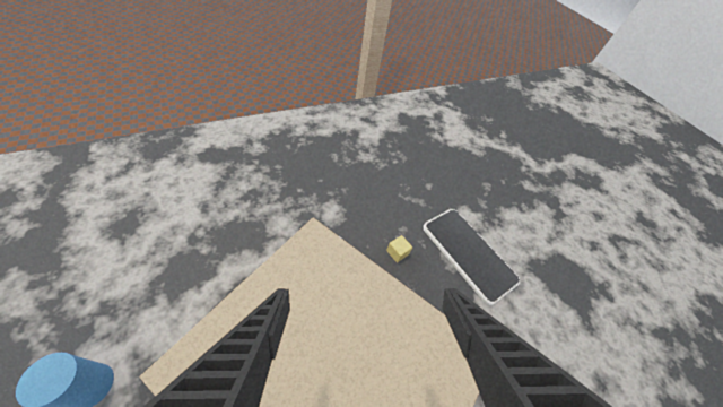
For this image, determine the depth of the cylinder @ x=64, y=382. (in cm)
The depth is 25.0 cm.
Would you say the box @ x=337, y=334 or the spot at x=433, y=230 is farther from the camera?
I think the spot at x=433, y=230.
Depth to the block @ x=399, y=249, please. (in cm)
I'd estimate 41.0 cm.
I wonder if the phone @ x=472, y=257 is further away from the camera than the spot at x=453, y=111. Yes or no?
no
is the spot at x=469, y=170 further away than 40 cm from cam
Yes or no?
yes
How far into the scene is the spot at x=564, y=310, counting from the camera (cm)?
The spot at x=564, y=310 sits about 41.3 cm away.
nearer the camera? the spot at x=702, y=190 or the spot at x=383, y=87
The spot at x=702, y=190 is the nearer one.
